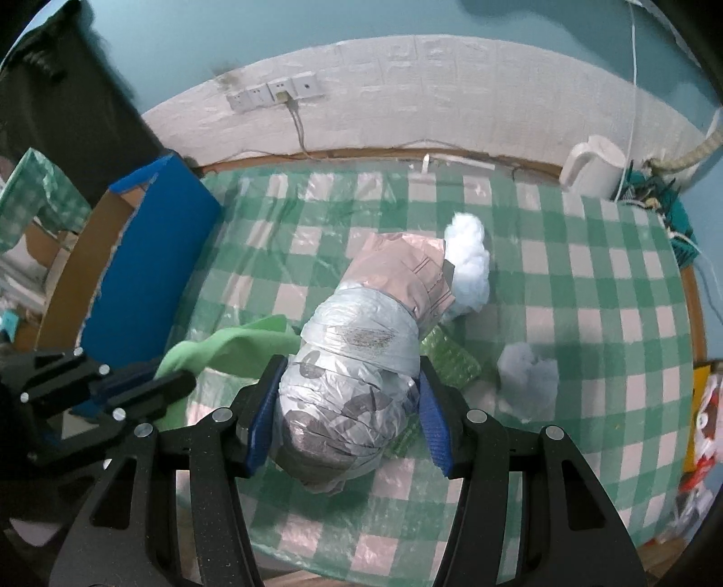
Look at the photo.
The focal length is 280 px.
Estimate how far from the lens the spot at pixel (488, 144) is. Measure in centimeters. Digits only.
68.4

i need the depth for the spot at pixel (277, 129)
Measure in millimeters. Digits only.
824

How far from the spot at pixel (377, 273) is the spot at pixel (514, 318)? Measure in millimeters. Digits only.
178

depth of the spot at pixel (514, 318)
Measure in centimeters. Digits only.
21.9

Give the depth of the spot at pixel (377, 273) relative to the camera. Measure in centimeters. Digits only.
11.0

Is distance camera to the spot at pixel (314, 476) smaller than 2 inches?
no

